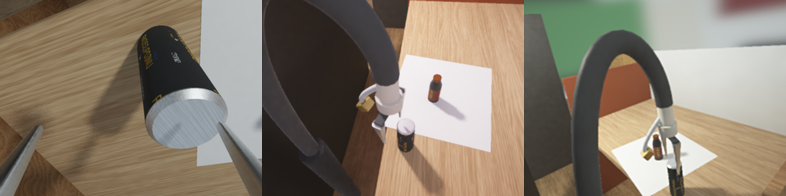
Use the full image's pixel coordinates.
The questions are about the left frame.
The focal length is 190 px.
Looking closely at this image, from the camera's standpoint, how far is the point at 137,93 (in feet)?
0.88

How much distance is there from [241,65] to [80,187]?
0.40 metres

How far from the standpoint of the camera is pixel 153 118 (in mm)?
115

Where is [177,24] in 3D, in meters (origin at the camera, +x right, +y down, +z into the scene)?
(0.053, -0.083, 0.210)

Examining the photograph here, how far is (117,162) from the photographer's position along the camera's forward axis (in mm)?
367

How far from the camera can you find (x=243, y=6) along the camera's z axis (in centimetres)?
20.0

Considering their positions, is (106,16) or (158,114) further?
(106,16)

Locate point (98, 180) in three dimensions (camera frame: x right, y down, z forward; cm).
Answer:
(-7.2, 18.2, 40.7)

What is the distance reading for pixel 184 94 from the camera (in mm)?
106

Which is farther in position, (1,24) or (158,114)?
(1,24)

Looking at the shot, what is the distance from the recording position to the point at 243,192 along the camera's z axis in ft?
1.48

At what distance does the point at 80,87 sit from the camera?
25.9 cm

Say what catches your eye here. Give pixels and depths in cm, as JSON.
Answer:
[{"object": "can", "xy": [176, 91], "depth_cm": 10.7}]

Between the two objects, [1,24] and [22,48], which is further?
[1,24]

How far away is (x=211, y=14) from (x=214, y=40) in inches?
1.18

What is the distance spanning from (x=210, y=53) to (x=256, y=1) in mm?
67

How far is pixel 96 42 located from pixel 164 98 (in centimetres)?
14.4

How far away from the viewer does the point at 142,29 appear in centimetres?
21.3
